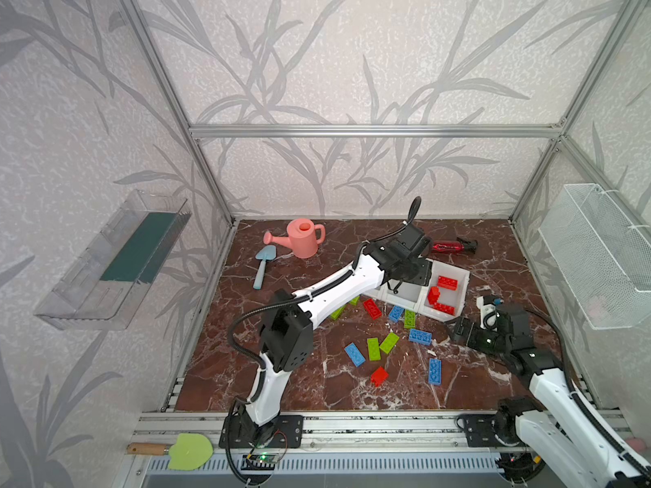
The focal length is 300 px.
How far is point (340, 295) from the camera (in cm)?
53.9
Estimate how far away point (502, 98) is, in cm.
91.1
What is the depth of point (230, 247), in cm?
114.3
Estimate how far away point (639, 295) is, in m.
0.607
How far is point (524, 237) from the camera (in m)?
1.221
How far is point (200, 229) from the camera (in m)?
1.076
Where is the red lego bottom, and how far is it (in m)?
(380, 375), 0.821 m
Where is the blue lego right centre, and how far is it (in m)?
(415, 336), 0.899 m
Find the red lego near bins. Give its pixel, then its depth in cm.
(370, 306), 95.7 cm
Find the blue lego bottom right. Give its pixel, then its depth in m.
(435, 367), 0.836 m
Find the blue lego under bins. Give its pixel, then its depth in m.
(395, 314), 0.942 m
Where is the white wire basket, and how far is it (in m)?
(616, 275), 0.642 m
